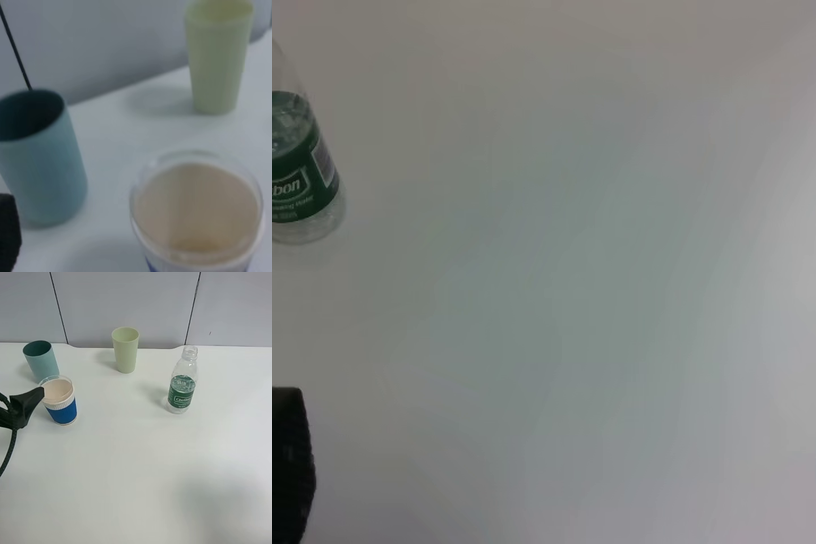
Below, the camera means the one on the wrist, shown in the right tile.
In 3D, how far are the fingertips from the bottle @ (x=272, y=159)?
Around 295 mm.
